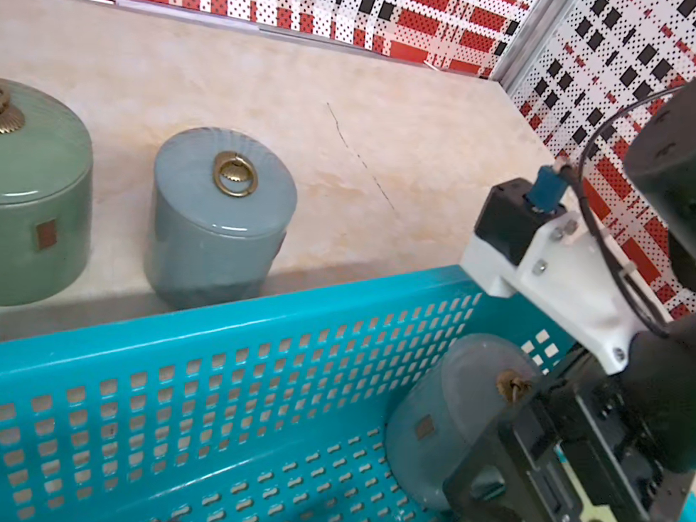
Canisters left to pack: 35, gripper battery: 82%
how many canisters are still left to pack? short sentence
There are 35 canisters left to pack.
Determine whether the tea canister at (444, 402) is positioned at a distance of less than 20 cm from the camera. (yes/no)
no
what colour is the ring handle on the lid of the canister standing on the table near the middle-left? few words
brass gold
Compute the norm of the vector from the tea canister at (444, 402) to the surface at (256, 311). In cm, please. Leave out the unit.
11.1
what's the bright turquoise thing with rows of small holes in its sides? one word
Basket
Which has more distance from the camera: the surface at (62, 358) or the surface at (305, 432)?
surface at (305, 432)
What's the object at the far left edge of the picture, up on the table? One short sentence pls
It's a green lidded canister.
